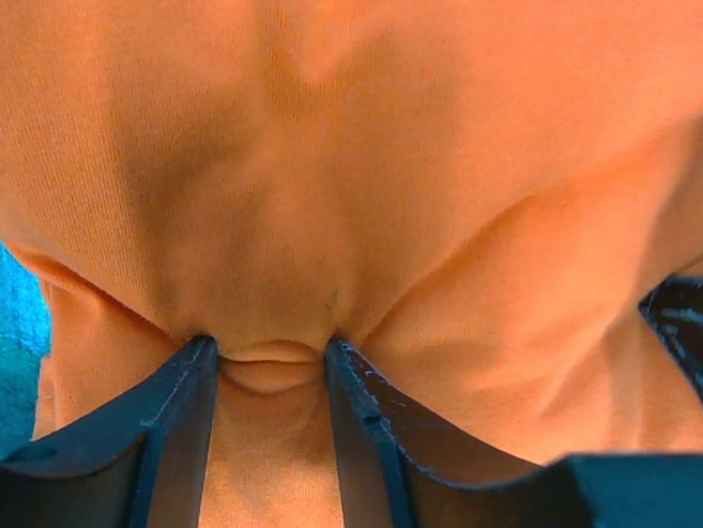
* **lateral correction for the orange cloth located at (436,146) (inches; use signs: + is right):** 1.4
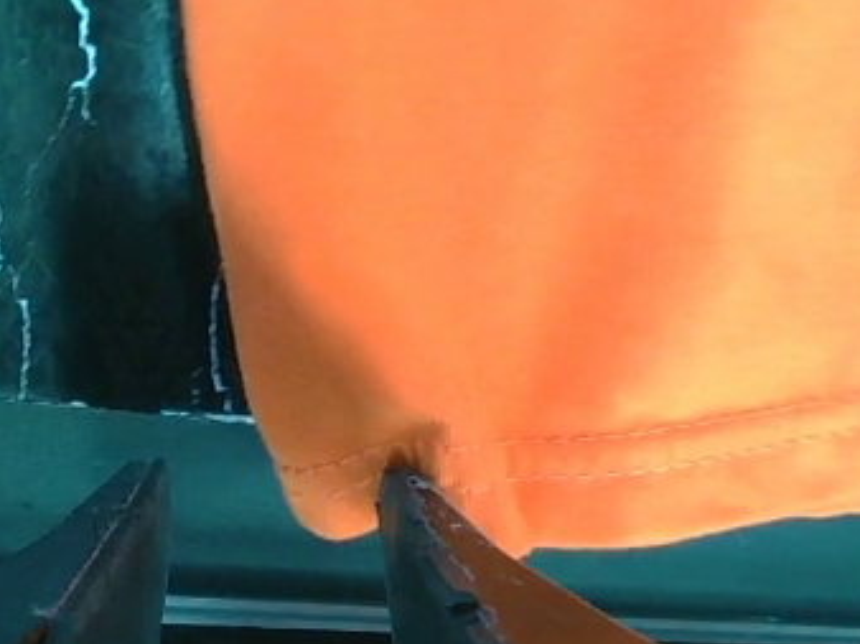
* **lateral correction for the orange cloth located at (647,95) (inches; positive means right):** 2.1
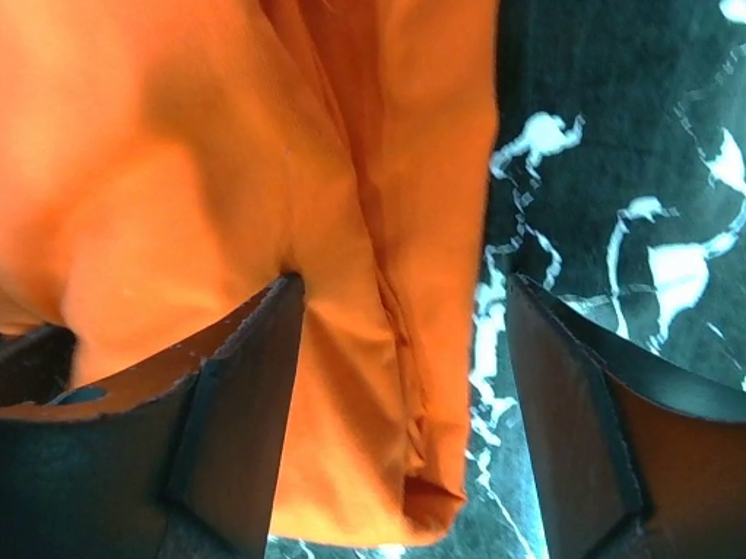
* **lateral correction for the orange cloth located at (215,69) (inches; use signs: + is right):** -1.5
